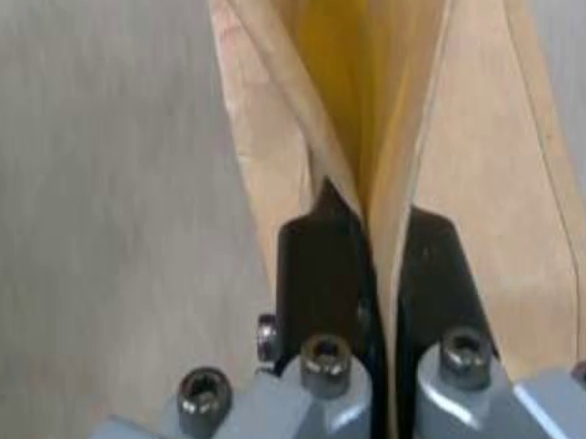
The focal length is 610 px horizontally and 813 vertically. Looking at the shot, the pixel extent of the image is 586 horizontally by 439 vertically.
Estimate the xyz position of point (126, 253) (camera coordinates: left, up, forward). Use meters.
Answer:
(0.140, -0.021, 0.512)

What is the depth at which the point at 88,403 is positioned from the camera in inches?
18.49

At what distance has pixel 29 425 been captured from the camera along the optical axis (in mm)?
461

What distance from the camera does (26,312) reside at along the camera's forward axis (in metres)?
0.488

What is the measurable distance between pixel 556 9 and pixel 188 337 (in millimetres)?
472

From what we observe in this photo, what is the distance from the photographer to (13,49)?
567 mm

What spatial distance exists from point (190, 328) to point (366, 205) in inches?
15.32

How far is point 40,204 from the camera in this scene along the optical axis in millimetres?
519

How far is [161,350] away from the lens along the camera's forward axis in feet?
1.602

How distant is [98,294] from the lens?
0.499 m

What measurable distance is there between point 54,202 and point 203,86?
156mm

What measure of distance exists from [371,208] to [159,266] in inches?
16.10

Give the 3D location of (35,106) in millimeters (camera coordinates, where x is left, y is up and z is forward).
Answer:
(233, 77, 550)

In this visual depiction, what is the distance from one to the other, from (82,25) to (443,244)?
21.28 inches

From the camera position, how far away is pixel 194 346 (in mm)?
492

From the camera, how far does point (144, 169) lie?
53.9 centimetres

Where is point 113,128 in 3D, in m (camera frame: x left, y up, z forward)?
(0.162, 0.062, 0.550)
